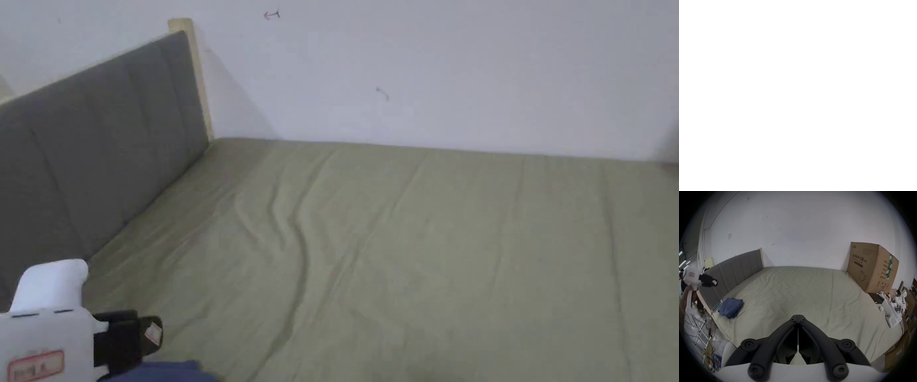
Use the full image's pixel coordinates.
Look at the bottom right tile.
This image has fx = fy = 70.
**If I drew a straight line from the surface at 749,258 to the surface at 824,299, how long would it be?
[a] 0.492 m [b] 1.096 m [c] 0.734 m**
b

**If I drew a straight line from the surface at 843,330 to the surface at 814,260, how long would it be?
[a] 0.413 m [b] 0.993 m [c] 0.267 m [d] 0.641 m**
b

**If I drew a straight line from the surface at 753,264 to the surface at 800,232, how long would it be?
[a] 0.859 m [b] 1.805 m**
a

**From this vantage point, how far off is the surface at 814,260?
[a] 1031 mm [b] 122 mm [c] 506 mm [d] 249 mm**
a

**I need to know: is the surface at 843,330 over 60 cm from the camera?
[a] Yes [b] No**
b

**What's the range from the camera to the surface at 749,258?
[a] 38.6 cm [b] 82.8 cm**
b

